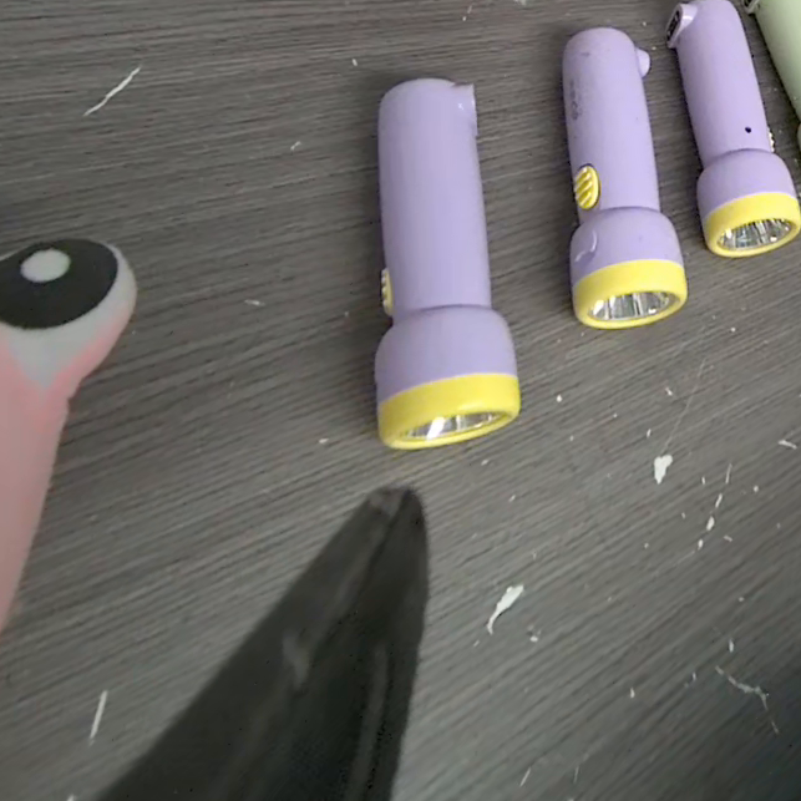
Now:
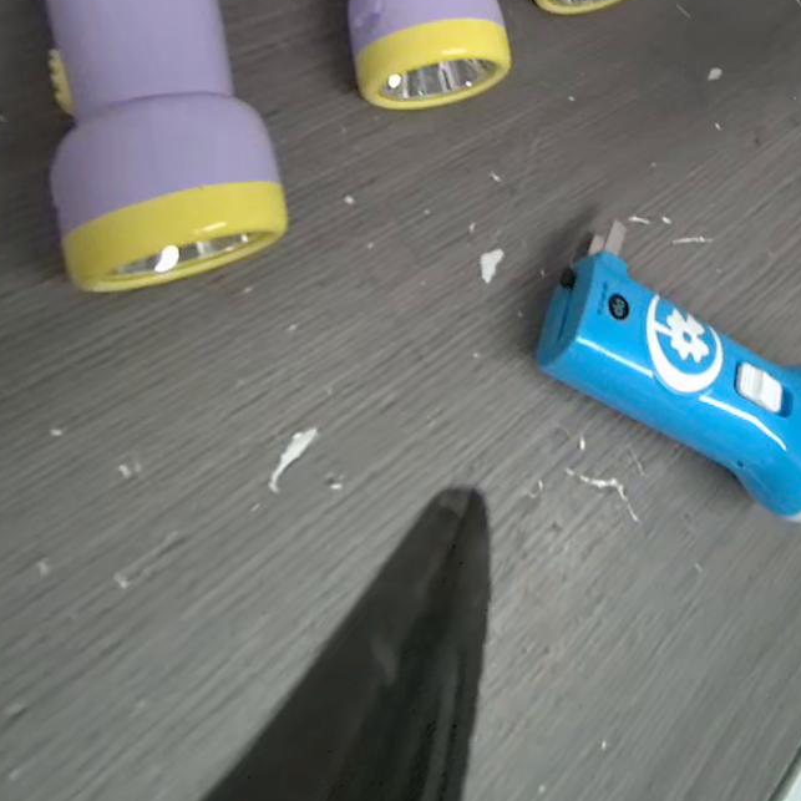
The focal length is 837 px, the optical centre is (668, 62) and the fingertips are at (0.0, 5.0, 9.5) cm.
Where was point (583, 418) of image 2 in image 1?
[733, 621]
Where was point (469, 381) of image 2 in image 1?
[640, 568]
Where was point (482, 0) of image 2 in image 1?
[668, 245]
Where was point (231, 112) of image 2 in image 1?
[488, 320]
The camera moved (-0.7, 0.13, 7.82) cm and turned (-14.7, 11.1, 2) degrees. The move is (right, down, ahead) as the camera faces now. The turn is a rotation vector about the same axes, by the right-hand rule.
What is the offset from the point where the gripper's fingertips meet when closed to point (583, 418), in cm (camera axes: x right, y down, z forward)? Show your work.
In image 1: (733, 621)
Lens distortion: small, but non-square pixels can throw off triangulation
Estimated depth ~ 27.7 cm
Right of the camera ~ -2.8 cm
Down from the camera ~ 11.1 cm
From the fingertips = (right, down, depth) - fingertips = (-2.8, 11.1, 27.7) - (0.0, 5.0, 9.5) = (-2.8, 6.1, 18.2) cm
Would the fingertips close on that exact spot? no
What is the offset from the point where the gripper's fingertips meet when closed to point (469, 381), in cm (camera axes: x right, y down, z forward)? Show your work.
In image 1: (640, 568)
Lens distortion: small, but non-square pixels can throw off triangulation
Estimated depth ~ 25.6 cm
Right of the camera ~ -6.1 cm
Down from the camera ~ 9.2 cm
From the fingertips = (right, down, depth) - fingertips = (-6.1, 9.2, 25.6) - (0.0, 5.0, 9.5) = (-6.1, 4.2, 16.1) cm
Would the fingertips close on that exact spot? no
